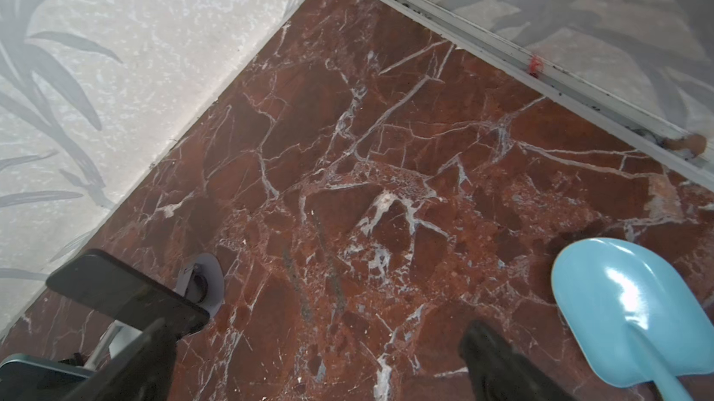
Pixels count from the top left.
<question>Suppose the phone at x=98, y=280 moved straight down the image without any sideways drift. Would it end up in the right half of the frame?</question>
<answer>no</answer>
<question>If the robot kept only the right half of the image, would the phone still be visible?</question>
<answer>no</answer>
